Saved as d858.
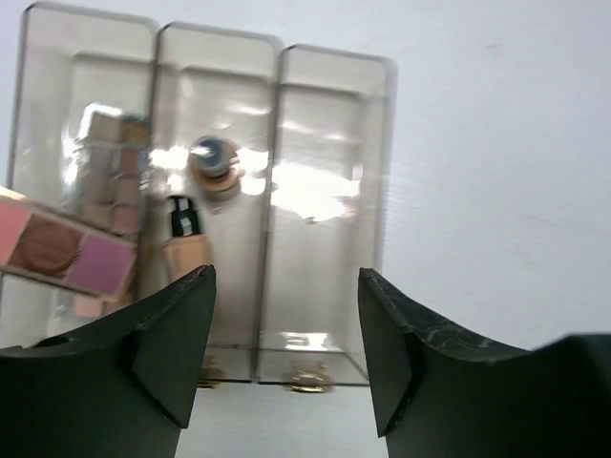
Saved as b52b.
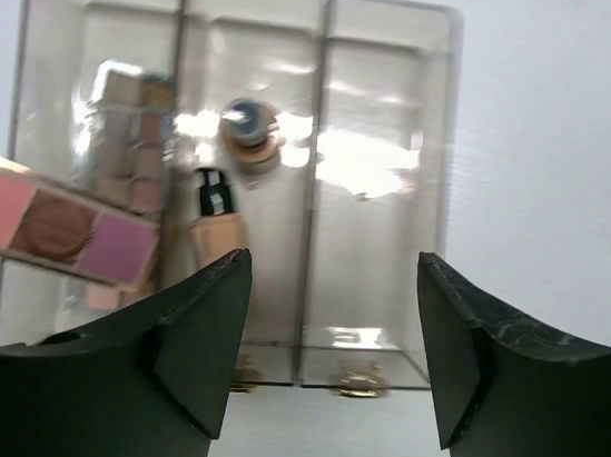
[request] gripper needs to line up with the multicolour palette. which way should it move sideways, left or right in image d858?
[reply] left
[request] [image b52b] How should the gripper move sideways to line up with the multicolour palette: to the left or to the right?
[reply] left
